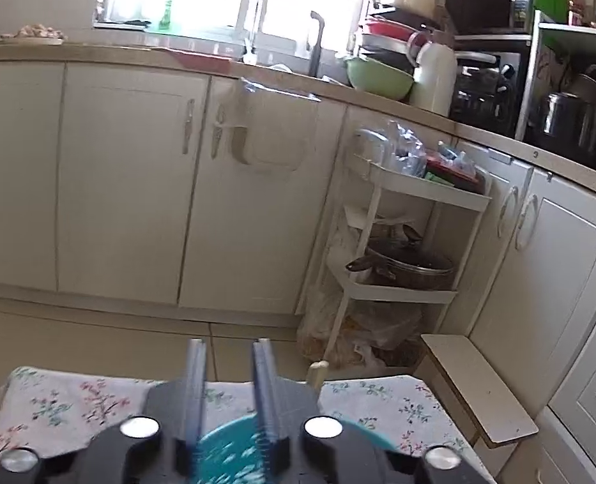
Taking depth into account, the teal basket at pixel (208, 476) and pixel (62, 311) are 109.1 cm apart.
The scene depth at the teal basket at pixel (208, 476) is 16.9 cm.
From the viewpoint of this photo, pixel (227, 243) is 108.4 cm away.
Given pixel (85, 266) and pixel (2, 407), the farther one from the lens is pixel (85, 266).
The estimated depth of pixel (204, 207) from the camera is 102.5 cm.
A string stretched from pixel (85, 266) to pixel (341, 0) would measure 143.5 cm.
Measured from the camera, pixel (503, 7) is 114.4 cm away.
